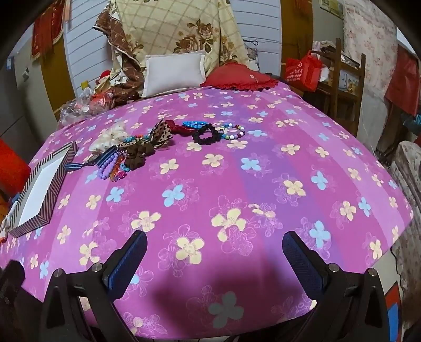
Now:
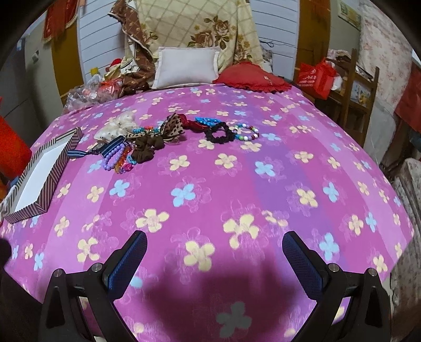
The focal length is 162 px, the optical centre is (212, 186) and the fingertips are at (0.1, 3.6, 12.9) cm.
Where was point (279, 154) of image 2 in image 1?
[265, 149]
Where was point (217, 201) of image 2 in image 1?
[205, 199]
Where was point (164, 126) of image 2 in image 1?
[153, 133]
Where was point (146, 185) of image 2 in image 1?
[140, 190]
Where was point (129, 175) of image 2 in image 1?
[123, 182]
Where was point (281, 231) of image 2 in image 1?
[268, 223]
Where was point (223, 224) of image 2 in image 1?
[211, 220]
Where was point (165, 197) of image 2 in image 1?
[157, 199]
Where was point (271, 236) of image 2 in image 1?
[259, 228]
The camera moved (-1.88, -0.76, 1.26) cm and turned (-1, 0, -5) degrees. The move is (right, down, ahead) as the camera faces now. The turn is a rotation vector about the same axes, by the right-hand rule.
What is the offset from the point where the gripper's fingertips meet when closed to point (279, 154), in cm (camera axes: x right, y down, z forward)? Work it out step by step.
In image 1: (265, 149)
Lens distortion: too large to triangulate
Depth by eye ≈ 30.4 cm
Right of the camera ≈ 13.7 cm
Down from the camera ≈ -6.5 cm
Offset = (right, down, depth) − fingertips = (13.7, -6.5, 30.4) − (0.1, 3.6, 12.9) = (13.6, -10.1, 17.5) cm
Between the fingers? no
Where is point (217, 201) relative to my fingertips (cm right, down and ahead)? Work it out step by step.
In image 1: (205, 199)
Lens distortion: small
Corrected for the turn = (205, 199) rotated by (1, 0, 5) degrees = (204, 196)
Shift in x = 204 − 217 = -13 px
Pixels from centre = 204 − 212 = -8 px
Depth = (focal length × move right − pixels from centre × move ahead) ÷ shift = (162 × (-1.88) − (-8) × 1.26) ÷ (-13) = (-304.56 − (-10.08)) ÷ (-13) = -294.48 ÷ (-13) = 22.7 cm
Right of the camera = (x − centre x) × depth ÷ focal length = (217 − 212) × 22.7 ÷ 162 = 0.7 cm
Down from the camera = (y − centre y) × depth ÷ focal length = (201 − 186) × 22.7 ÷ 162 = 2.1 cm
Offset = (right, down, depth) − fingertips = (0.7, 2.1, 22.7) − (0.1, 3.6, 12.9) = (0.6, -1.5, 9.8) cm
Between the fingers? no
